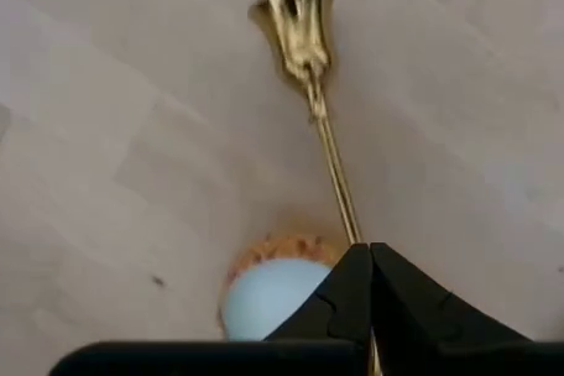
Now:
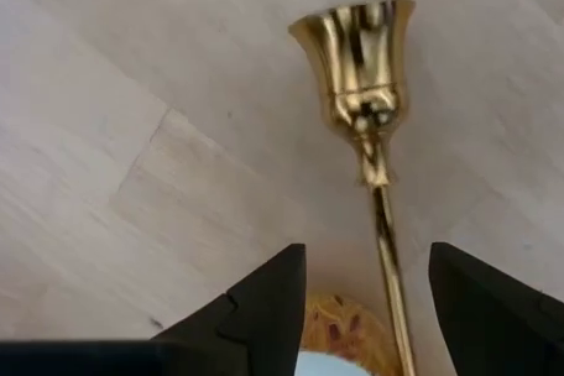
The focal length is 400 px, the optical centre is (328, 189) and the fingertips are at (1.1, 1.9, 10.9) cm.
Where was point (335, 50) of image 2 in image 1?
[279, 18]
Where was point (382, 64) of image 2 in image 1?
[314, 29]
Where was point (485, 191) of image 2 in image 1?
[413, 132]
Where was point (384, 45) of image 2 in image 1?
[314, 14]
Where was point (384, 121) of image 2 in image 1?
[320, 73]
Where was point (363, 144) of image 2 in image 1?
[307, 88]
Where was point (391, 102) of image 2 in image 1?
[324, 57]
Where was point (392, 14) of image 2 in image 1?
out of view
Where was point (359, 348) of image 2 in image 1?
[321, 254]
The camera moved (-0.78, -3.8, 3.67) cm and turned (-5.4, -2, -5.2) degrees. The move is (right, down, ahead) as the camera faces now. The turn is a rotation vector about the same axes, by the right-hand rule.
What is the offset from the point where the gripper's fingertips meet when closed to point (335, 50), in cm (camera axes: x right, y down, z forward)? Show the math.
In image 1: (279, 18)
Lens distortion: small
Corrected for the turn = (279, 18) rotated by (5.4, 2, 5.2) degrees = (309, -31)
Shift in y = -31 − 50 = -81 px
Pixels from centre = -31 − 189 = -220 px
Depth = (focal length × move down − pixels from centre × move ahead) ÷ shift = (400 × (-3.8) − (-220) × 3.67) ÷ (-81) = (-1520 − (-807.4)) ÷ (-81) = -712.6 ÷ (-81) = 8.8 cm
Right of the camera = (x − centre x) × depth ÷ focal length = (335 − 328) × 8.8 ÷ 400 = 0.2 cm
Down from the camera = (y − centre y) × depth ÷ focal length = (50 − 189) × 8.8 ÷ 400 = -3.1 cm
From the fingertips = (right, down, depth) − fingertips = (0.2, -3.1, 8.8) − (1.1, 1.9, 10.9) = (-0.9, -5.0, -2.1) cm
Between the fingers? no
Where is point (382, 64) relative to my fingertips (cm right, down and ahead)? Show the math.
In image 1: (314, 29)
Lens distortion: small
Corrected for the turn = (314, 29) rotated by (5.4, 2, 5.2) degrees = (345, -17)
Shift in y = -17 − 64 = -81 px
Pixels from centre = -17 − 189 = -206 px
Depth = (focal length × move down − pixels from centre × move ahead) ÷ shift = (400 × (-3.8) − (-206) × 3.67) ÷ (-81) = (-1520 − (-756.02)) ÷ (-81) = -763.98 ÷ (-81) = 9.4 cm
Right of the camera = (x − centre x) × depth ÷ focal length = (382 − 328) × 9.4 ÷ 400 = 1.3 cm
Down from the camera = (y − centre y) × depth ÷ focal length = (64 − 189) × 9.4 ÷ 400 = -2.9 cm
From the fingertips = (right, down, depth) − fingertips = (1.3, -2.9, 9.4) − (1.1, 1.9, 10.9) = (0.2, -4.8, -1.5) cm
Between the fingers? no
